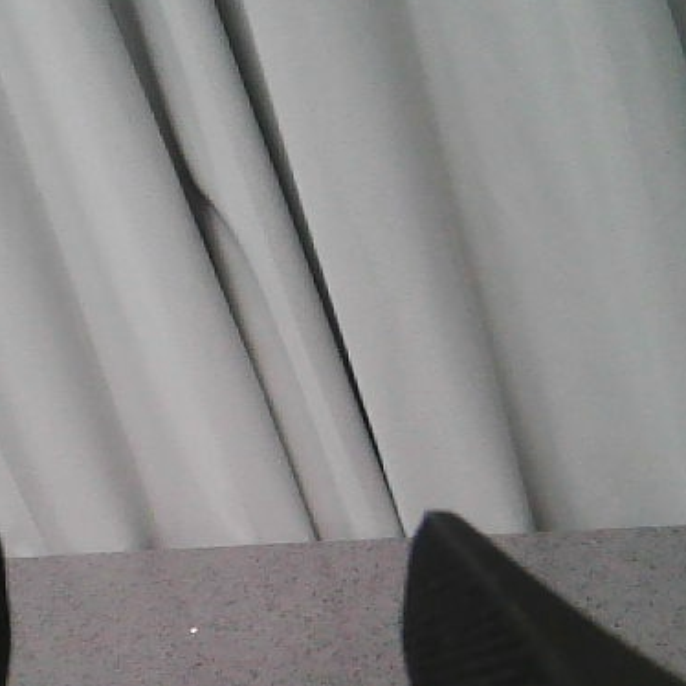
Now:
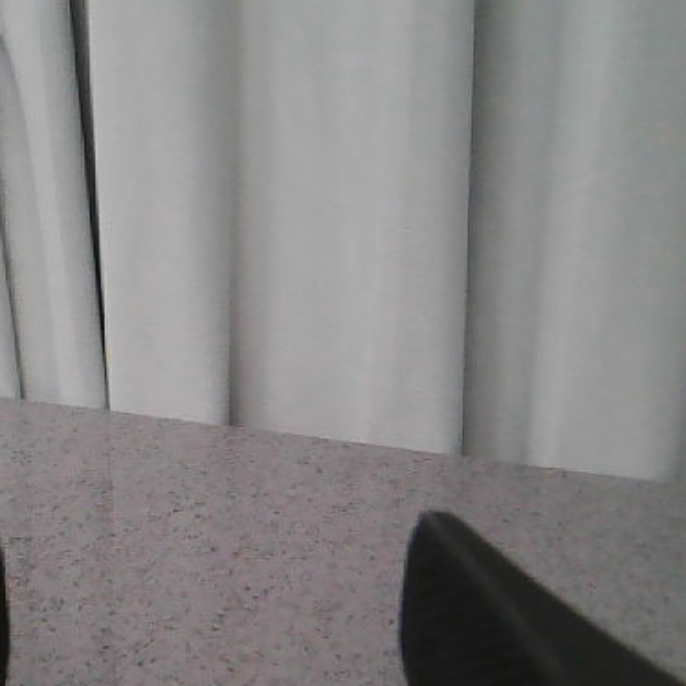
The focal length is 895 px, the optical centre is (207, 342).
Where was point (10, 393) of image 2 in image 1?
[305, 537]
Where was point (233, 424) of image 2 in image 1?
[542, 529]
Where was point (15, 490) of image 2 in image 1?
[335, 642]
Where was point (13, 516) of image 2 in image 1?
[342, 671]
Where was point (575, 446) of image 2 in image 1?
out of view
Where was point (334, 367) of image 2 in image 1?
[638, 448]
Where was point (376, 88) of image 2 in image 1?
[601, 159]
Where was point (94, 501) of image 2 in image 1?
hidden
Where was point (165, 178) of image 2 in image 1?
[404, 301]
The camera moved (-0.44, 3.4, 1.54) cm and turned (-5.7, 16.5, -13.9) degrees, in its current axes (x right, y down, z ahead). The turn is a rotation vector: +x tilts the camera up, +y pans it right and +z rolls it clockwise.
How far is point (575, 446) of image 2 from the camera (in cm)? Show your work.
Match in image 1: out of view, so can't triangulate
Estimated depth: about 61.2 cm
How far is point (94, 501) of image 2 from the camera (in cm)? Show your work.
Match in image 1: hidden, so can't triangulate
Estimated depth: about 56.7 cm
